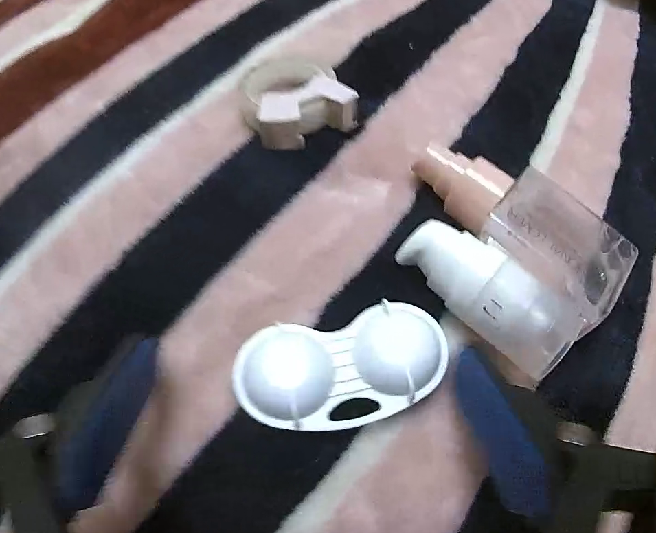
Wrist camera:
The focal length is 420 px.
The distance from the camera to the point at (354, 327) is 0.13 m.
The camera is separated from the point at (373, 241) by 0.15 m.
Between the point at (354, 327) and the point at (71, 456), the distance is 0.09 m.
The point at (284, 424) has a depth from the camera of 0.12 m.
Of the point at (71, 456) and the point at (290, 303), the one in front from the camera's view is the point at (71, 456).
